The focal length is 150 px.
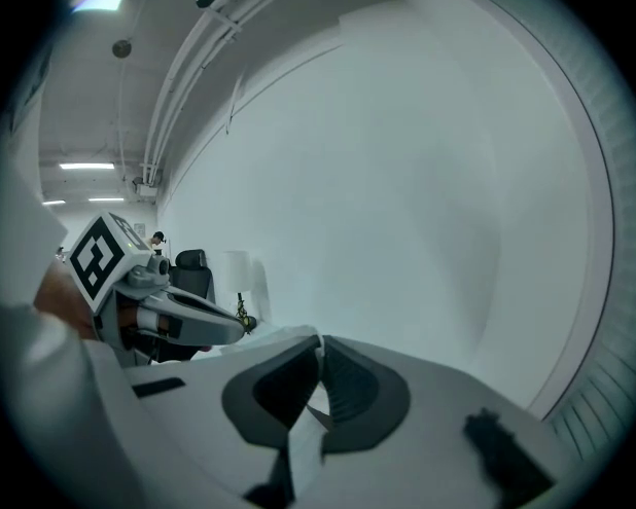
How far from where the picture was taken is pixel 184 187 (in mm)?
1495

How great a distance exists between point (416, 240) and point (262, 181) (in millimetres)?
685

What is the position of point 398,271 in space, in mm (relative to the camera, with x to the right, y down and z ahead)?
(232, 50, 414)

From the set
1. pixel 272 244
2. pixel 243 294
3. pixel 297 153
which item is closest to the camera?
pixel 297 153

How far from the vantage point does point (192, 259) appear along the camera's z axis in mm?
1124

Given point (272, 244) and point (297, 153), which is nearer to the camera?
point (297, 153)

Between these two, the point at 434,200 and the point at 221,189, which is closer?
the point at 434,200

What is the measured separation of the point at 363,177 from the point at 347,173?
0.194ft

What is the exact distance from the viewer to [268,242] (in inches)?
27.10

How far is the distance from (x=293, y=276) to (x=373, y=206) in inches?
15.59

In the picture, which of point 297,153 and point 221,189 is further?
point 221,189

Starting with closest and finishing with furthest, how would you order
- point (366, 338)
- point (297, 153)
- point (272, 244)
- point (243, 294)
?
point (366, 338) → point (297, 153) → point (272, 244) → point (243, 294)

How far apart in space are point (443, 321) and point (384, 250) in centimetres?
27.2

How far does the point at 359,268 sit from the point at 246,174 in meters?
0.762

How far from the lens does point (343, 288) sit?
1.679ft

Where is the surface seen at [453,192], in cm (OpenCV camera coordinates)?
(35.5, -16.5, 31.5)

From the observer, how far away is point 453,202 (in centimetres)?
31.9

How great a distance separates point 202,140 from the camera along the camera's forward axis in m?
1.199

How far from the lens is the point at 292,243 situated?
0.610m

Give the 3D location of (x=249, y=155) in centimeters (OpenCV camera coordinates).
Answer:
(-37.7, -54.3, 73.7)

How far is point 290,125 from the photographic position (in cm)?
57.9

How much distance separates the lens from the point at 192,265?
1123 mm

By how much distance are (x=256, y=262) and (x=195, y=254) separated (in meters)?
0.831
